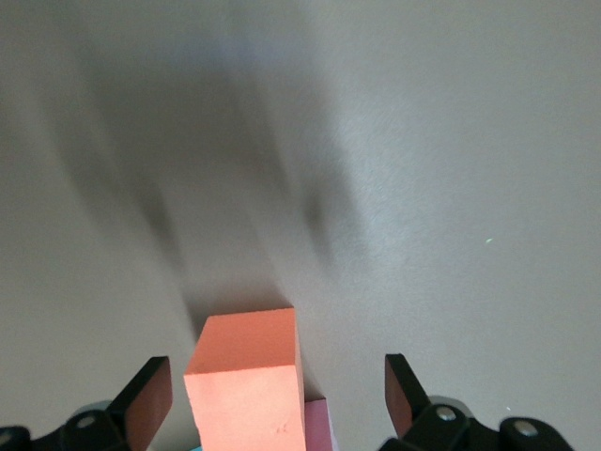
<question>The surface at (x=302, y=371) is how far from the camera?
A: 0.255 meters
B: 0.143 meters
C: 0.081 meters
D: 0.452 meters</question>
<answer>A</answer>
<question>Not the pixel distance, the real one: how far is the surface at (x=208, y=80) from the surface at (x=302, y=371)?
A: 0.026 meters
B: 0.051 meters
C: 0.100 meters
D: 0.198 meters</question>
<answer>D</answer>
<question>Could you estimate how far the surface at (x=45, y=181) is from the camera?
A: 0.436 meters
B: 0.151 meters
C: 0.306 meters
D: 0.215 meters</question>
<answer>D</answer>
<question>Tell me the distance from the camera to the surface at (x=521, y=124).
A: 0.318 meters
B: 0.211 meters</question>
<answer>B</answer>
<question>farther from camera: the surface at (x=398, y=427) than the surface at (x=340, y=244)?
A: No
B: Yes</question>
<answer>A</answer>
